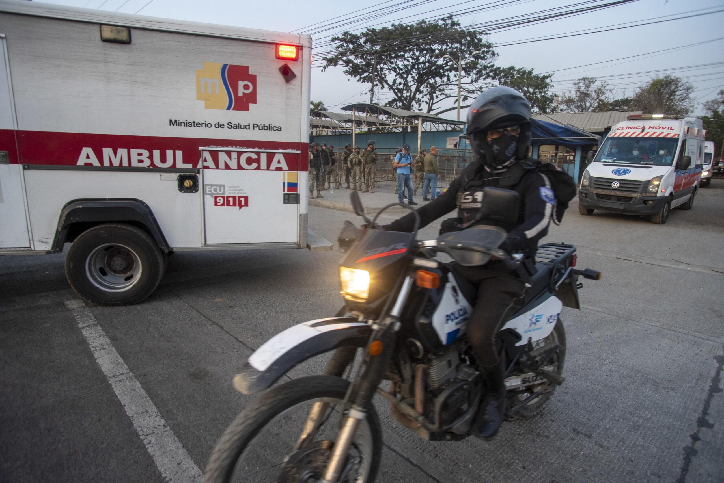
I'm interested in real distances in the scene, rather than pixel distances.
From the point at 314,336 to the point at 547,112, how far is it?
152 ft

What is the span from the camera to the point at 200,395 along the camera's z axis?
3.20m

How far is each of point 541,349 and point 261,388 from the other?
1940 mm

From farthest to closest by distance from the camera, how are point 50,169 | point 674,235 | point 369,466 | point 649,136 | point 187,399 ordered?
point 649,136 > point 674,235 > point 50,169 > point 187,399 > point 369,466

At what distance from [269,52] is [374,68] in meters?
40.6

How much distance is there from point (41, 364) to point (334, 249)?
4.97m

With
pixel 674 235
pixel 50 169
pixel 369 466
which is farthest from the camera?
pixel 674 235

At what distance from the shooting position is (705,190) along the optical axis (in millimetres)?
23969

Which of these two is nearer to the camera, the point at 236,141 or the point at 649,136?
the point at 236,141

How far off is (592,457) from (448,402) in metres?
1.22

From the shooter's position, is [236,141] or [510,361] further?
[236,141]

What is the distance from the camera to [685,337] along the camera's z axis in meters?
4.50

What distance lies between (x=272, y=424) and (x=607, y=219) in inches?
502

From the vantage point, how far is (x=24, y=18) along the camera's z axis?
432 cm

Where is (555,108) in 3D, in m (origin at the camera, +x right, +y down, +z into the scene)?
(19.37, -13.25, 45.75)

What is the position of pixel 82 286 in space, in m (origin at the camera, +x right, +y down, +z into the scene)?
(-2.92, 0.47, 4.78)

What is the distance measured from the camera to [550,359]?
122 inches

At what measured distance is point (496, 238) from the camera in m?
1.91

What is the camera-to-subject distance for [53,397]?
311 cm

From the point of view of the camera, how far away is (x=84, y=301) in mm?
4914

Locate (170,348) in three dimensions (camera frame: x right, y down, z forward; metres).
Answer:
(-1.65, 0.92, 3.93)

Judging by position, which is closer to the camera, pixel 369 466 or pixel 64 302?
pixel 369 466

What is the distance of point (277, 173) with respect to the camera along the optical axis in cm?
524
